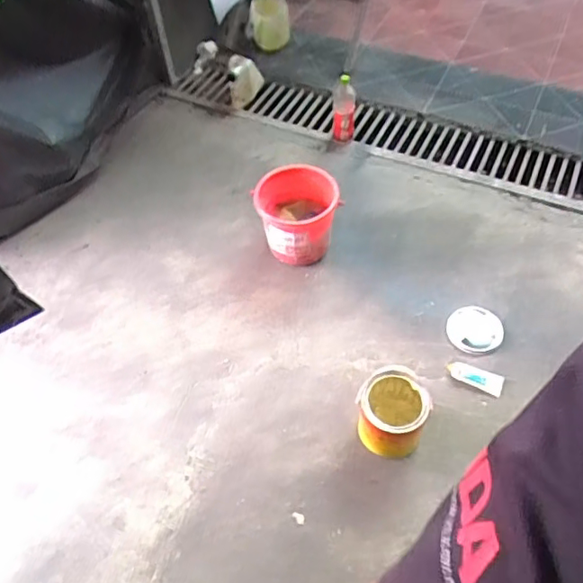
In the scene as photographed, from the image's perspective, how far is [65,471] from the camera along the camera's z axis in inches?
55.71

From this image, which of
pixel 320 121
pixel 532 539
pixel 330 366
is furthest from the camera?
pixel 320 121

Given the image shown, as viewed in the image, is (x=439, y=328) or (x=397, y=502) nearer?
(x=397, y=502)

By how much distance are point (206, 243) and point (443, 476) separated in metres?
0.98

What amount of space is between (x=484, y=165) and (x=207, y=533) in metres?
1.71

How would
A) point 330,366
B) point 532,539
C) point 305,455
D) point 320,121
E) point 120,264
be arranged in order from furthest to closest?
point 320,121 → point 120,264 → point 330,366 → point 305,455 → point 532,539

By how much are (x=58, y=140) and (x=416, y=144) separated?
143.8 centimetres

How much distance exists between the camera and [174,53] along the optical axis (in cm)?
237.1

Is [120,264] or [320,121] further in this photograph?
[320,121]

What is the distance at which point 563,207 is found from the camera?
2042 mm

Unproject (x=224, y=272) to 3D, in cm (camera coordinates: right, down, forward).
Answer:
(-20.7, -6.0, 174.3)

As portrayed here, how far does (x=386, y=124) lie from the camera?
2373mm

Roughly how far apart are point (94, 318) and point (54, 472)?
45.0 cm

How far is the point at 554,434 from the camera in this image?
0.706ft

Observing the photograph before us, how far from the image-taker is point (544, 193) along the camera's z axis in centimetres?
207.4

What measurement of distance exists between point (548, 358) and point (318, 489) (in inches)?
29.34

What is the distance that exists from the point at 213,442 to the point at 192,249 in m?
0.64

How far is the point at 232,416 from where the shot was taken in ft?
4.87

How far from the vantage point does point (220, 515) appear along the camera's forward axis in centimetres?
133.1

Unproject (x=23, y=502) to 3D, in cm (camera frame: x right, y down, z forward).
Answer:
(-65.6, 51.7, 138.3)

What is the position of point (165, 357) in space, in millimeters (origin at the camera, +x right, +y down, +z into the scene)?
(-353, 186, 1588)

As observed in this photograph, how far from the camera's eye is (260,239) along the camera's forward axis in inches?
71.62

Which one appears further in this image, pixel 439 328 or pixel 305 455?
pixel 439 328
